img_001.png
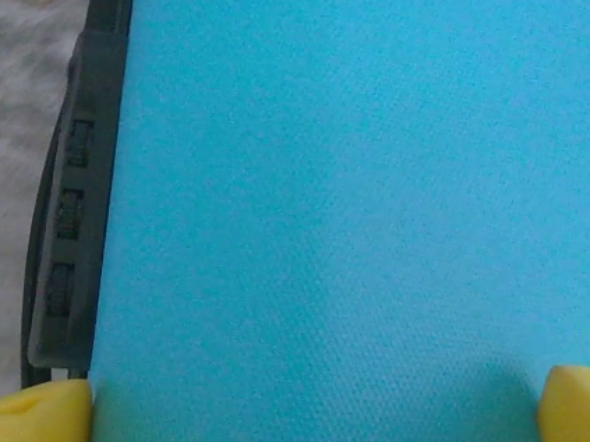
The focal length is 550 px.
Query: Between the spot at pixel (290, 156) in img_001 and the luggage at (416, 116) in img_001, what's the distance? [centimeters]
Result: 2.6 cm.
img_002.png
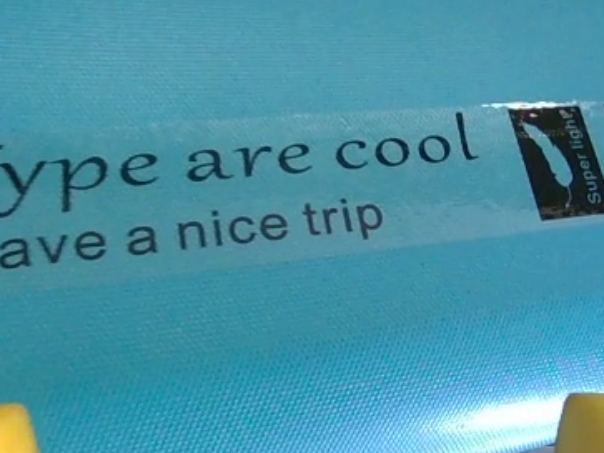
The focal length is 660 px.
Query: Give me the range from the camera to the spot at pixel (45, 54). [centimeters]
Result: 13.5 cm.
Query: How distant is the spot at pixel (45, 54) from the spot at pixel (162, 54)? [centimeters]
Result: 2.5 cm.
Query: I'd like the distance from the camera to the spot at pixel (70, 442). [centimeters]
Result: 12.3 cm.
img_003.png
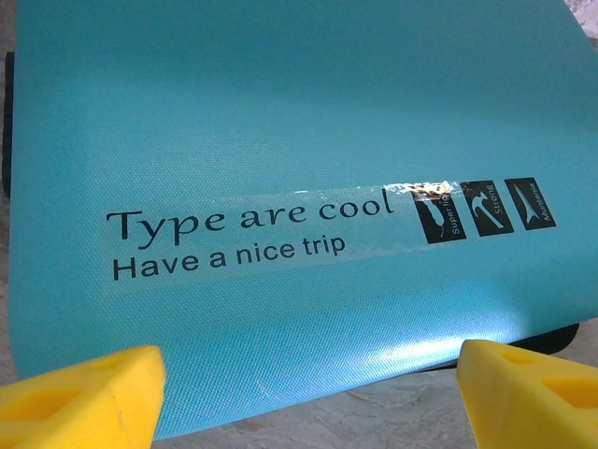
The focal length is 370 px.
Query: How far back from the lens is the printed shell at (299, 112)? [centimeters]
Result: 16.6 cm.
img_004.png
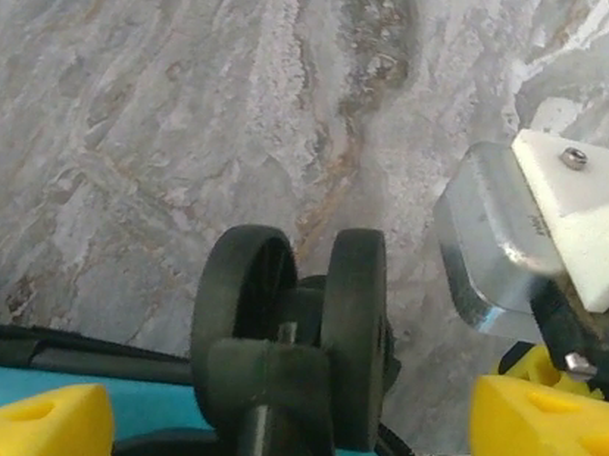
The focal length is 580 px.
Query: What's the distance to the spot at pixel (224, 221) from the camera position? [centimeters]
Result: 34.6 cm.
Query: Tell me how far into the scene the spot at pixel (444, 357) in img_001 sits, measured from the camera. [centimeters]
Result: 9.5 cm.
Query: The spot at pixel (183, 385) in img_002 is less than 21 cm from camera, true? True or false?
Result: True.
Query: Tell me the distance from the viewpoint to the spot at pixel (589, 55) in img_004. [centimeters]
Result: 32.5 cm.
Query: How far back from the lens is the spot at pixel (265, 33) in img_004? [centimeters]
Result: 37.0 cm.
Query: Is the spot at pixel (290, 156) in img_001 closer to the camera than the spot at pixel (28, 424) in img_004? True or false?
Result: False.
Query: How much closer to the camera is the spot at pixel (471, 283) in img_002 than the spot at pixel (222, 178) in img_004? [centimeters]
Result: 20.9 cm.
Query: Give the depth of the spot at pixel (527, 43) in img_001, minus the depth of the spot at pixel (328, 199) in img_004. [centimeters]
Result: -22.6 cm.
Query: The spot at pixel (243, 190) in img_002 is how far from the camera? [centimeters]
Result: 14.3 cm.
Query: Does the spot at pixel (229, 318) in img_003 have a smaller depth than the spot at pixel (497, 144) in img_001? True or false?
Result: False.
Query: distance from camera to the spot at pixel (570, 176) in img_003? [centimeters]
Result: 19.6 cm.
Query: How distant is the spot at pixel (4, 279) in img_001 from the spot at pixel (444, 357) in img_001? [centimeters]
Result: 22.9 cm.
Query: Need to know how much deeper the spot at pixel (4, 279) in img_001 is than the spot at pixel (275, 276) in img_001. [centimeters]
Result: 16.4 cm.
